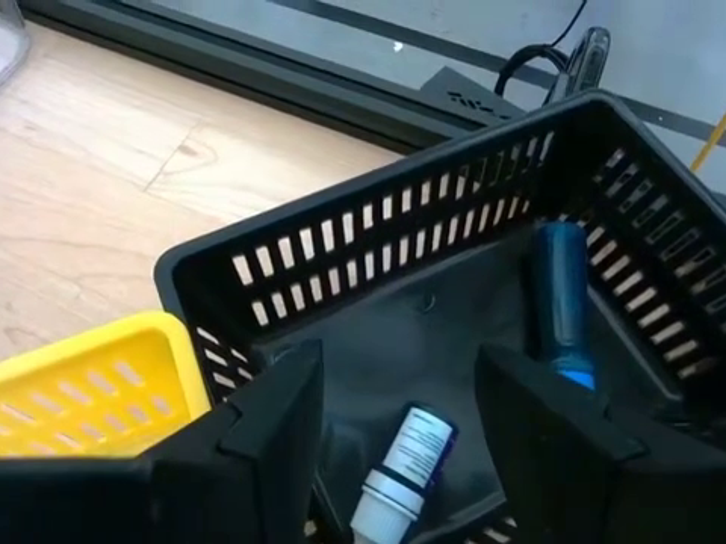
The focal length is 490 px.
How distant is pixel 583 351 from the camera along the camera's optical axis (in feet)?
0.531

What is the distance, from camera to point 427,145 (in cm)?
21.0

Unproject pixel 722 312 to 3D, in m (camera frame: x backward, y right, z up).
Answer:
(-0.152, 0.110, -0.012)

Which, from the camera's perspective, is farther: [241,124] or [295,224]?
[241,124]

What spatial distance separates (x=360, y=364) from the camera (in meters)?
0.172

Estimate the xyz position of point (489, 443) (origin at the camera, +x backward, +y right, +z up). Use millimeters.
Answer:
(-97, 25, -34)

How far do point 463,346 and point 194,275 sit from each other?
97mm

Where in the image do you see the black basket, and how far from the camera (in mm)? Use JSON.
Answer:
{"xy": [471, 281], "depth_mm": 188}

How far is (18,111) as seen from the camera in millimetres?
218

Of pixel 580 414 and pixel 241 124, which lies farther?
pixel 241 124

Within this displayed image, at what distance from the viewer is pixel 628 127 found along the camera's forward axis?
0.522 ft

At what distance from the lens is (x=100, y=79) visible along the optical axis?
0.229m

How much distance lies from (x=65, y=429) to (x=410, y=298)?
0.118 meters

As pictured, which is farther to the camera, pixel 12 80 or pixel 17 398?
pixel 12 80

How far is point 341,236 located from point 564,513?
101mm

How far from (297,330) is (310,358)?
0.085 metres

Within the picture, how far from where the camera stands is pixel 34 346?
17.0cm

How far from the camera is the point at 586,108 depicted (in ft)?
0.534
